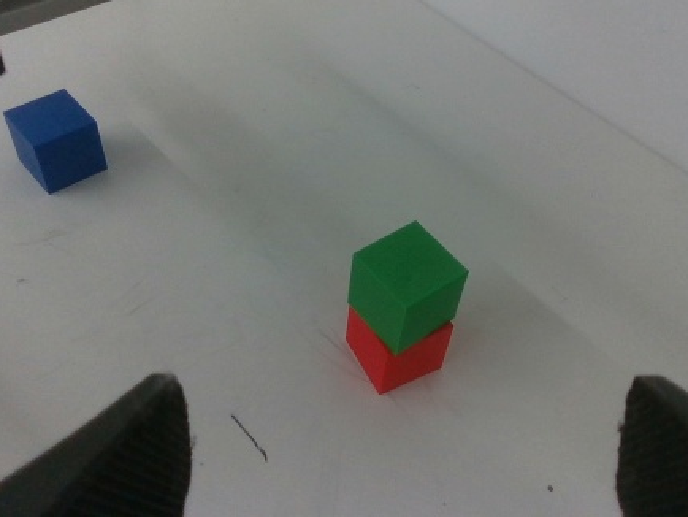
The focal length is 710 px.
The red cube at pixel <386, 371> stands 0.04m high.
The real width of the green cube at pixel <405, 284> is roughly 0.07m.
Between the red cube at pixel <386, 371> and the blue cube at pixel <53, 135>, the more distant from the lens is the blue cube.
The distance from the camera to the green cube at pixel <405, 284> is 0.41m.
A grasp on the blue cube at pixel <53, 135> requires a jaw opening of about 0.07m.
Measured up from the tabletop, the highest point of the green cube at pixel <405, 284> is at 0.10m.
